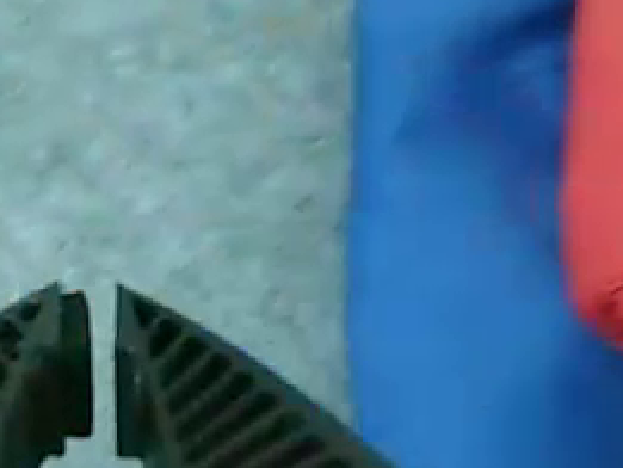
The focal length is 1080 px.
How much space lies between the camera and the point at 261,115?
0.904ft

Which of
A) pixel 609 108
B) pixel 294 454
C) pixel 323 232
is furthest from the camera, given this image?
pixel 323 232

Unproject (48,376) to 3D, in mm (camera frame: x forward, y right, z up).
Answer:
(118, -29, -16)

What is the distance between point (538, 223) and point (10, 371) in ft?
0.430

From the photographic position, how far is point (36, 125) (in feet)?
0.910

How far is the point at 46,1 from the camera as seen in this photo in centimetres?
28.1

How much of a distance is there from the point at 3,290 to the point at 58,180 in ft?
0.103

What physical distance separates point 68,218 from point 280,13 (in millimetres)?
77

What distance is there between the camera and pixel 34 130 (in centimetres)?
27.7

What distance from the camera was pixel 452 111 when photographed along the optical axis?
0.234 m

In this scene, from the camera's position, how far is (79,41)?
280 millimetres

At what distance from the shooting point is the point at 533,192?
8.71 inches

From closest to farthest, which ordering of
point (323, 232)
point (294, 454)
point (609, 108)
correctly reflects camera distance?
point (294, 454) → point (609, 108) → point (323, 232)

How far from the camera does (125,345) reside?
0.390ft

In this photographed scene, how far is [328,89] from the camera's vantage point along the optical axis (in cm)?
27.6

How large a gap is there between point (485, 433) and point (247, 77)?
0.368ft

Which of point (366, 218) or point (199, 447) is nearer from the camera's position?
point (199, 447)

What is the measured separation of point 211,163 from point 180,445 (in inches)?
6.94

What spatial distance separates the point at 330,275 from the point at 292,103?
0.044 metres

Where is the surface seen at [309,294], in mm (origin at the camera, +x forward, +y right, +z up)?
(271, -1, -15)

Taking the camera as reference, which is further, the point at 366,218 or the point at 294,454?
the point at 366,218

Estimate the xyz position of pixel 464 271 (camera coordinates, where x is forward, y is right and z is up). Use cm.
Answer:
(21.9, 2.9, -0.7)

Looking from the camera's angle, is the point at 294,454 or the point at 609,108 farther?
the point at 609,108
